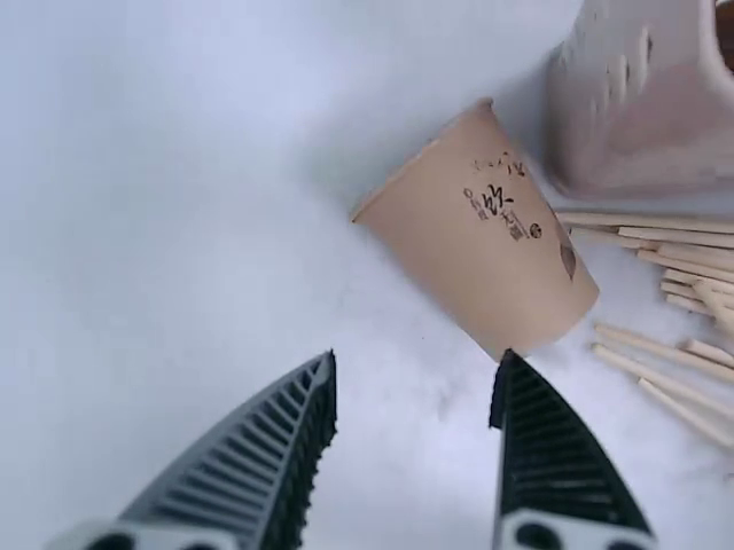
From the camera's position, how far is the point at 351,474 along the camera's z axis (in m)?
0.261

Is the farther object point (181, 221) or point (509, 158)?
point (181, 221)

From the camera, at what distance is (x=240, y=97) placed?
25.6 cm

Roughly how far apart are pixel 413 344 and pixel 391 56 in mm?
136

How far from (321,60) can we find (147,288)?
0.146 meters

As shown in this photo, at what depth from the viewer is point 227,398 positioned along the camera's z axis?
0.880 feet

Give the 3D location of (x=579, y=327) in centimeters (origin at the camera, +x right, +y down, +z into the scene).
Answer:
(9.7, 2.3, 23.6)

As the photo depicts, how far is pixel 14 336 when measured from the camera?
0.288 m

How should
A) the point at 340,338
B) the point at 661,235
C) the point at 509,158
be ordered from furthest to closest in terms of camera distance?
1. the point at 340,338
2. the point at 661,235
3. the point at 509,158

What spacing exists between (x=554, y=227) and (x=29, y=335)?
277 mm

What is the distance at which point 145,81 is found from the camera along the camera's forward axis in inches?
10.38

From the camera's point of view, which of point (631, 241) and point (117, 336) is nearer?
point (631, 241)

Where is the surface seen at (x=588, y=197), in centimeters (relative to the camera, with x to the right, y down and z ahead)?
(9.4, -3.3, 22.0)

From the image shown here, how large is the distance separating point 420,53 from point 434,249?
0.349ft

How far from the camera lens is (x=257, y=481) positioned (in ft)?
0.290

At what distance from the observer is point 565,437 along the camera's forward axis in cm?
9.7

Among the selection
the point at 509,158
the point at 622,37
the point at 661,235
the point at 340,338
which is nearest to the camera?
the point at 622,37

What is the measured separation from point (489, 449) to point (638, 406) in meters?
0.070

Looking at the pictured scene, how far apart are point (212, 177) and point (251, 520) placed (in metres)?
0.209

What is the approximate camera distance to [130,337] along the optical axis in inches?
10.84

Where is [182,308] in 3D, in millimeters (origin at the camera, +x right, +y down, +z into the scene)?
(-95, 17, 269)

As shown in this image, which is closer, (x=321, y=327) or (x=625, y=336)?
(x=625, y=336)

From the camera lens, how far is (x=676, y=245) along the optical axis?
221 millimetres
